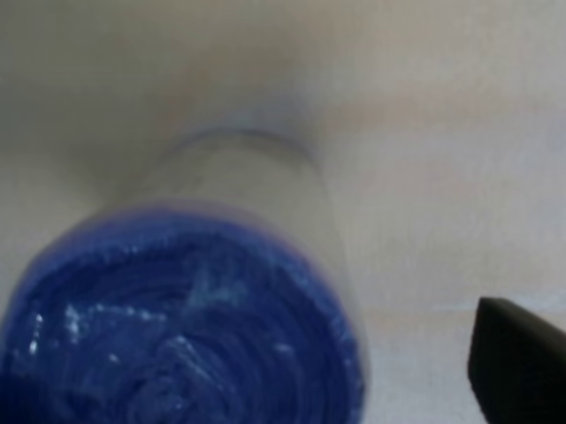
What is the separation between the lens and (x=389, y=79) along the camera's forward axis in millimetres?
202

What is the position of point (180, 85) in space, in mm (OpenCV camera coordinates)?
(-40, -52, 206)

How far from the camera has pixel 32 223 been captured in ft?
0.735

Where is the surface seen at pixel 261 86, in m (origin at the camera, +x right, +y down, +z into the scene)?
(-0.010, -0.052, 0.205)

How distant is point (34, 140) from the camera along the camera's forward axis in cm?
21.4

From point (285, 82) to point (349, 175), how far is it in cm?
4.3

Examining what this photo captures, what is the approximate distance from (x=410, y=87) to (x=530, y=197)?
64mm

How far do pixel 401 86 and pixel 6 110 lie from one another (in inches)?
5.96

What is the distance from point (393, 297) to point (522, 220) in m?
0.059

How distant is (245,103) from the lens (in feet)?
0.678

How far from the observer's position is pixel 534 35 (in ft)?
0.642

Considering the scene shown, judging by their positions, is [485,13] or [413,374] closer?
[485,13]

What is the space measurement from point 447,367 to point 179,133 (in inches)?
5.84

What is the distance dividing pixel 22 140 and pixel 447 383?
0.202 m

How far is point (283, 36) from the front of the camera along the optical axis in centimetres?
19.9

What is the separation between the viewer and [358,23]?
197mm

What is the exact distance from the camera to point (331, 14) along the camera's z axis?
0.197m

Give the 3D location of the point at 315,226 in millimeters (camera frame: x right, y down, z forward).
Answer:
(11, 1, 213)

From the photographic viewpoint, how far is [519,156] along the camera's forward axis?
0.208m
